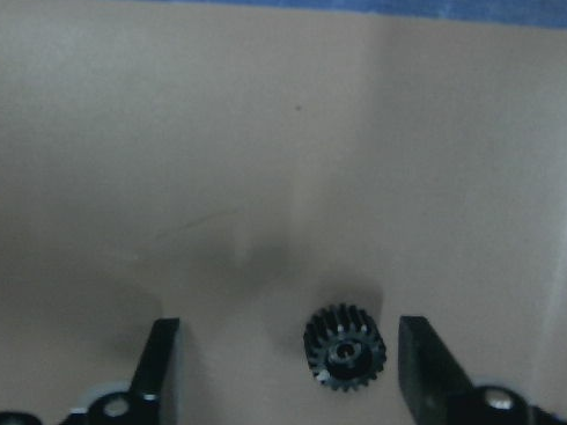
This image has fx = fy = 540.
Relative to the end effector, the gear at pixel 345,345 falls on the right.
